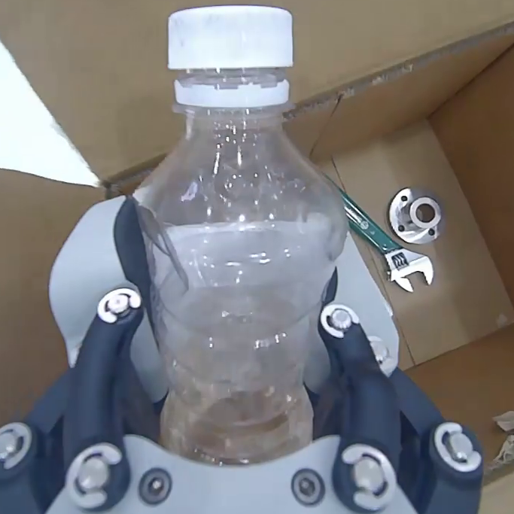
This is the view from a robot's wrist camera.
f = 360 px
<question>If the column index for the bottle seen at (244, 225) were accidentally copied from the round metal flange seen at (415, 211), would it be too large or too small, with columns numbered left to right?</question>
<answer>Too large.</answer>
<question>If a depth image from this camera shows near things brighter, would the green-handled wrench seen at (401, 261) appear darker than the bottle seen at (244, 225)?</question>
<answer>Yes.</answer>
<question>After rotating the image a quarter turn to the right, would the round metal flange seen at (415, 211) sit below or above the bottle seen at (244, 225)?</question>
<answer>Below.</answer>
